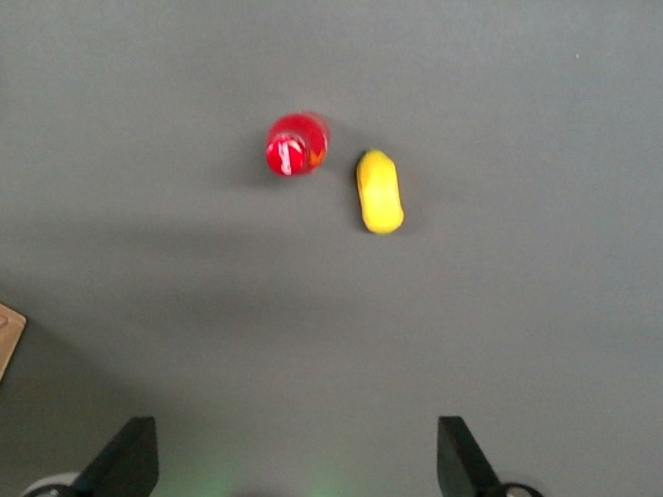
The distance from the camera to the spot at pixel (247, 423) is 24.1 inches.
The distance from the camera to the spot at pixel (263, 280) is 21.7 inches.
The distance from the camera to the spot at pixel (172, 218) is 20.8 inches.
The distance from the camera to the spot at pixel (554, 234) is 21.1 inches.
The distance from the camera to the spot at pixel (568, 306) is 22.1 inches.
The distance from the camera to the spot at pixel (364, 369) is 23.2 inches.
